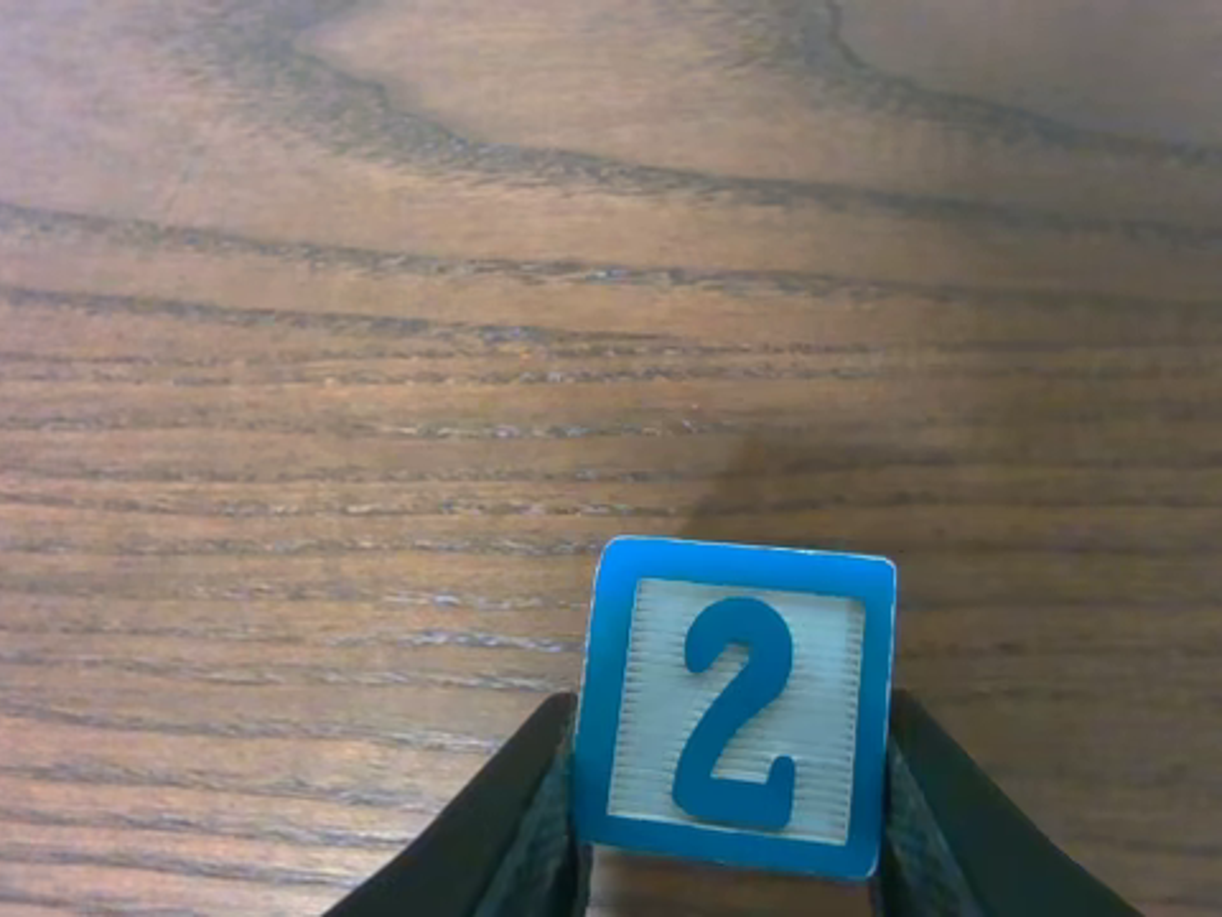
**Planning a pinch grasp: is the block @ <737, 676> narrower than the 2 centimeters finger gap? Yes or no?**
no

